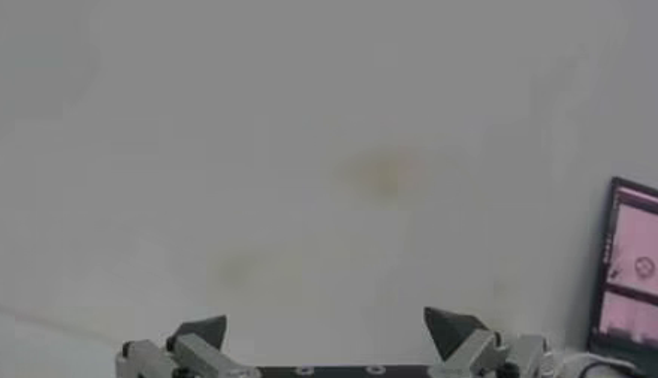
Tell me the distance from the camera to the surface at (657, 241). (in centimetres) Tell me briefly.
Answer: Close to 72.7 cm.
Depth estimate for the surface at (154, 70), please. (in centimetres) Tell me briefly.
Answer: The camera is 64.7 cm from the surface at (154, 70).
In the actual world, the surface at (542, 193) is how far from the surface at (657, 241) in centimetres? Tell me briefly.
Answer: approx 18.4 cm
